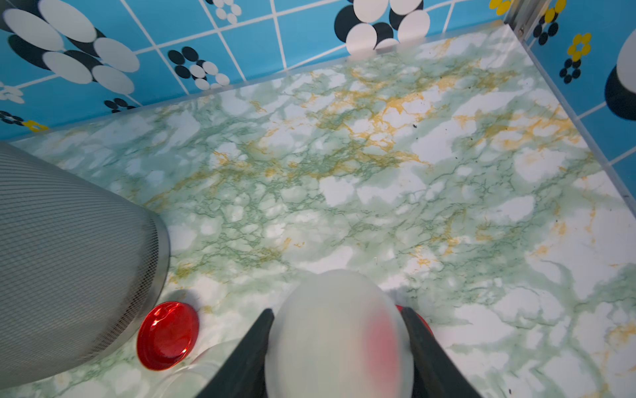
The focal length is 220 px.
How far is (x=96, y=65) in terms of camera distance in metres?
0.383

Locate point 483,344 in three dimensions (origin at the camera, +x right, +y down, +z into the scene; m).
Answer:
(0.149, 0.136, 0.217)

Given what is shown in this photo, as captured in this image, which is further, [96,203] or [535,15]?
[535,15]

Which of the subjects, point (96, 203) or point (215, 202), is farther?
point (215, 202)

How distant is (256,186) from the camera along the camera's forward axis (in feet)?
1.042

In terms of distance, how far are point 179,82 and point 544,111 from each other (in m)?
0.597

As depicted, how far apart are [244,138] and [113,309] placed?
0.821ft

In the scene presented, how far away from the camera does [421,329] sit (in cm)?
7.2

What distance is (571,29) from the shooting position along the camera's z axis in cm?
32.9

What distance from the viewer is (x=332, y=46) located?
0.395 metres

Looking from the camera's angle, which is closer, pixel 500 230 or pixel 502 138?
pixel 500 230

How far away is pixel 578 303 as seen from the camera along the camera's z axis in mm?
220

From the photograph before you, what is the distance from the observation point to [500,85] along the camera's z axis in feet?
1.081

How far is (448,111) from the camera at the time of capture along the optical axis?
1.061ft

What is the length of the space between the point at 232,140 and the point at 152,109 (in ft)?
0.642

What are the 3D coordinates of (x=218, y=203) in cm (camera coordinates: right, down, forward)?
(-15.9, 1.1, 31.5)

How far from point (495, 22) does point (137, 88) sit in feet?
2.153

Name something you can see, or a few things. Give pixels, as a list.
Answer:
- round whitish lid (338, 344)
